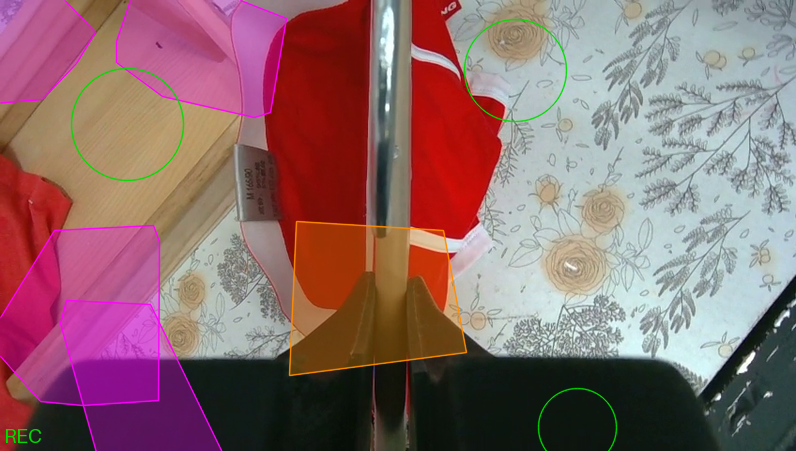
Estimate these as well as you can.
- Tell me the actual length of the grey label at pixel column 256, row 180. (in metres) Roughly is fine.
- ~0.03 metres
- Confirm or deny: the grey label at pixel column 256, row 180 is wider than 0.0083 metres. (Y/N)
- Y
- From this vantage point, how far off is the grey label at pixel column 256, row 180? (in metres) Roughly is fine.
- ~0.17 metres
